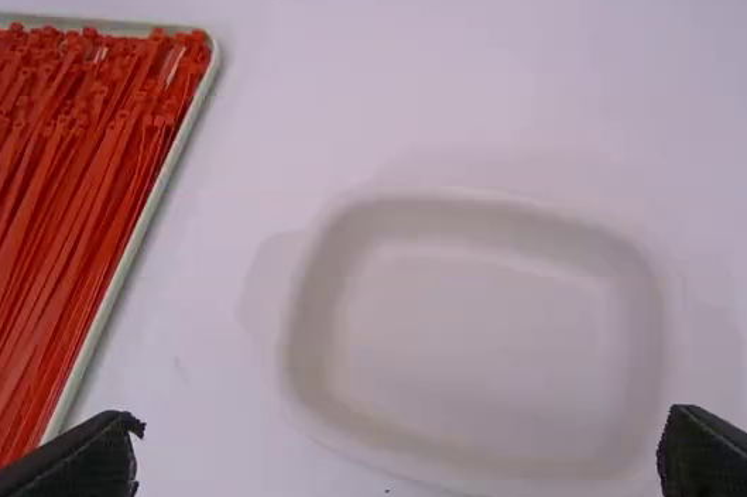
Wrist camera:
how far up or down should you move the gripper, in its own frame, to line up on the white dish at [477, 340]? 0.109 m down.
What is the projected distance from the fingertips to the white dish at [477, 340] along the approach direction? 0.176 m forward.
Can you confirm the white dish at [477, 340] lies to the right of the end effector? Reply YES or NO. YES
